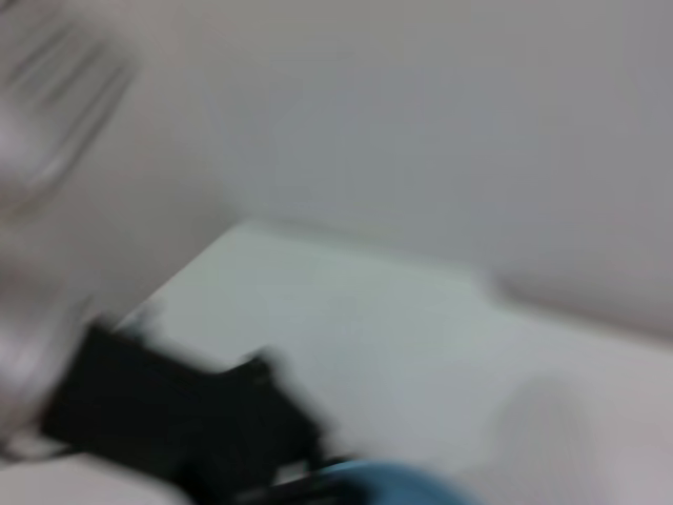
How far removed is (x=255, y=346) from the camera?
0.534 m

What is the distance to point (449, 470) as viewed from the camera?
388mm
